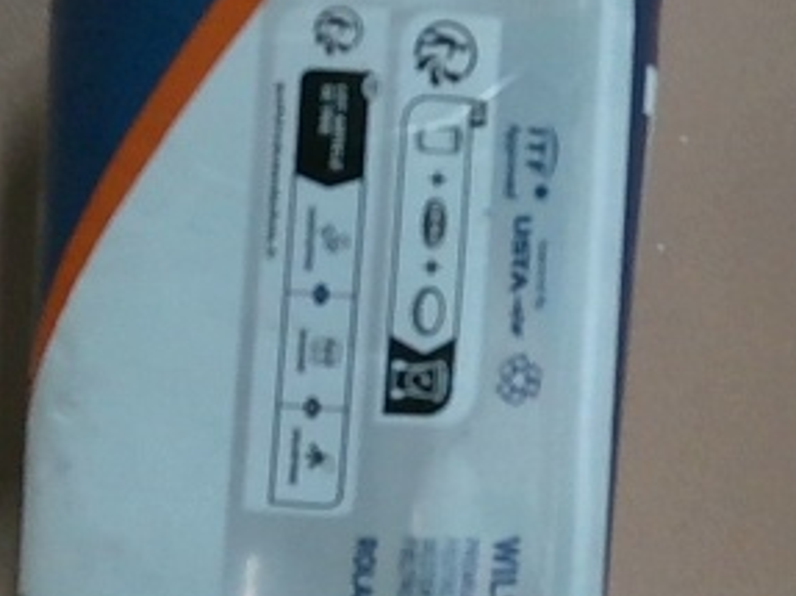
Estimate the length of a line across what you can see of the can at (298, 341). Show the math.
Actual size ≈ 5.6 cm
Opposite edges: (39, 329), (618, 357)
Size in pixels = √((618 - 39)² + (357 - 329)²) = 580 px
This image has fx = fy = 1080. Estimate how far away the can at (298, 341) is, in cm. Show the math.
Distance from the camera = focal length · actual size / size in pixels = 1080 · 5.6 / 580 = 10.4 cm
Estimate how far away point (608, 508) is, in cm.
11.0
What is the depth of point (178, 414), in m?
0.10
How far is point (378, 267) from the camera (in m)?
0.10
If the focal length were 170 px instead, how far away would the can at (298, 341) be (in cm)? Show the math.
Distance from the camera = focal length · actual size / size in pixels = 170 · 5.6 / 580 = 1.6 cm
